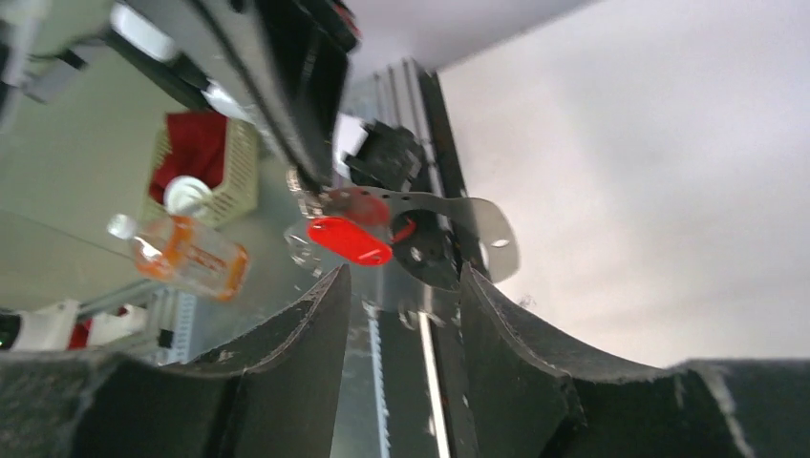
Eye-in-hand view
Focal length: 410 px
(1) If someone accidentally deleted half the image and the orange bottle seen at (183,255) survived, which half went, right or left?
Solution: right
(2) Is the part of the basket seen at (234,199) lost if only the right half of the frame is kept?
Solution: yes
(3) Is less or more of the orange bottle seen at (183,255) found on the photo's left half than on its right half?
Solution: more
